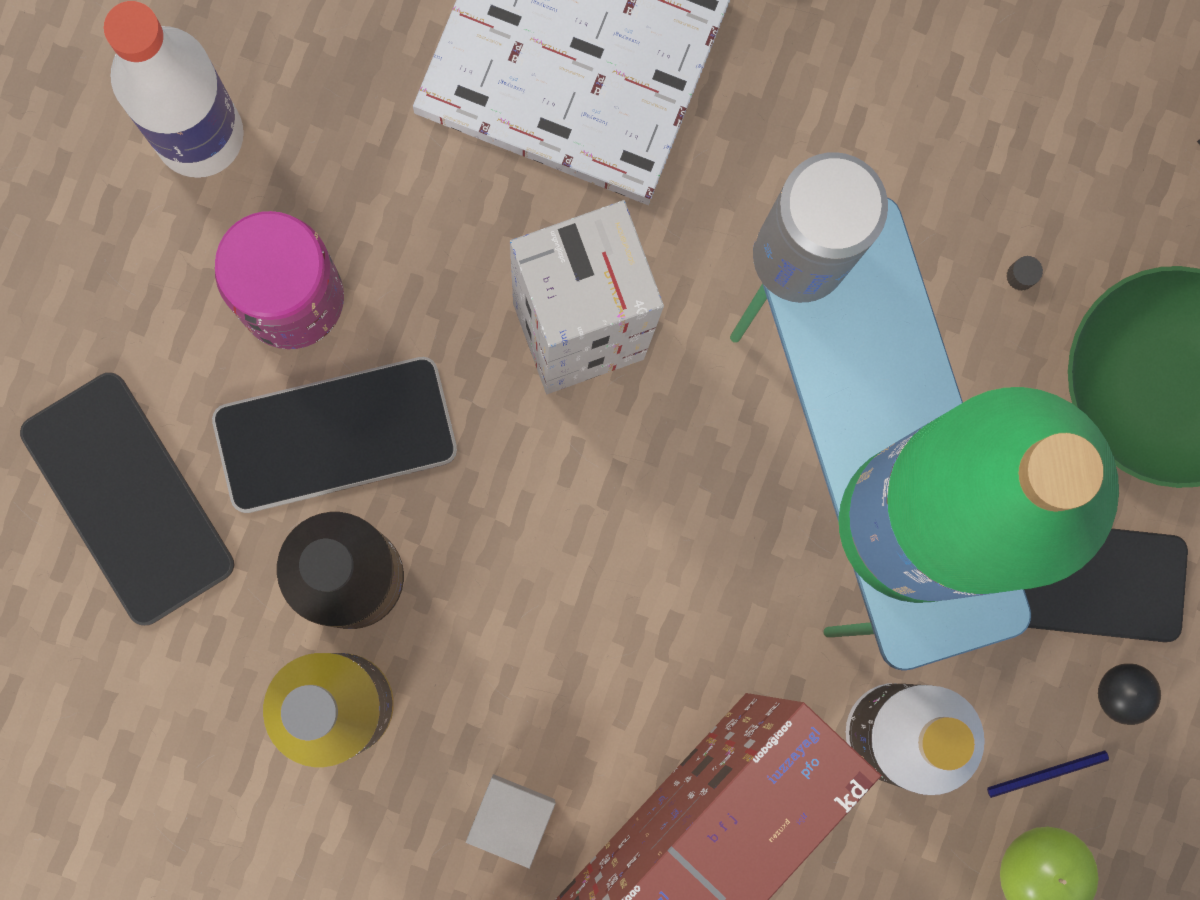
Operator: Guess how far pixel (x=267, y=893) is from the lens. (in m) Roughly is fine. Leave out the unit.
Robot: 1.3
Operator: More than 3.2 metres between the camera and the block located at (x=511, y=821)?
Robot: No.
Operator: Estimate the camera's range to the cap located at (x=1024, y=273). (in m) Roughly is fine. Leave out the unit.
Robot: 1.4
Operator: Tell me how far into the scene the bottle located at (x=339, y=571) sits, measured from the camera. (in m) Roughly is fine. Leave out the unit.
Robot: 1.2
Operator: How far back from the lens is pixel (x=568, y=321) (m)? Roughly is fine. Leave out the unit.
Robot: 1.1
